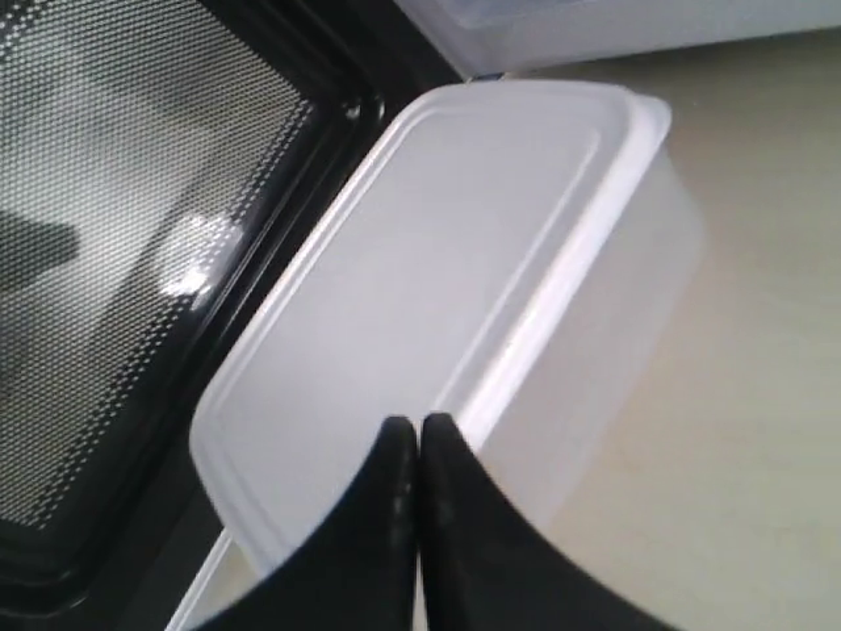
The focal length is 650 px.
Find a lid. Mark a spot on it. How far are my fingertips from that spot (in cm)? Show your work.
Where the fingertips would meet: at (415, 459), depth ≈ 12.0 cm
Lid: at (430, 285), depth ≈ 21.1 cm
Forward = object depth - fingertip depth = 21.1 - 12.0 = 9.1 cm
Right of the fingertips ≈ 0.5 cm
Down from the fingertips ≈ -3.2 cm
Distance = sqrt(forward^2 + right^2 + down^2) = sqrt(9.1^2 + 0.5^2 + (-3.2)^2) = 9.7 cm
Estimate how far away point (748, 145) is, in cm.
24.1
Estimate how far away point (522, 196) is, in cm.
20.5
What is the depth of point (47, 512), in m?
0.254
